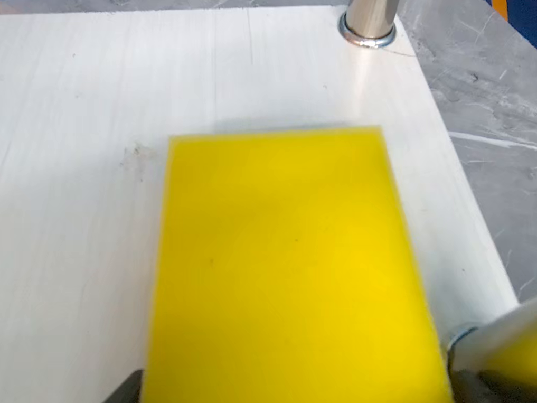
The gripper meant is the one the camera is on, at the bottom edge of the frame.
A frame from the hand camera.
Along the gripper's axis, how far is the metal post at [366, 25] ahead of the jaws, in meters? 0.131 m
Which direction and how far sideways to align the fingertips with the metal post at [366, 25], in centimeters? 3.2 cm right
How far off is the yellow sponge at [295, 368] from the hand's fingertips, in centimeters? 1.6 cm
